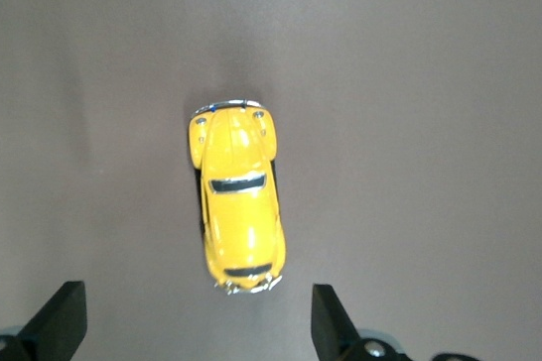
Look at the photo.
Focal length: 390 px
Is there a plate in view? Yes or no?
no
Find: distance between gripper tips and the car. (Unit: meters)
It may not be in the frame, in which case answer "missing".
about 0.048 m
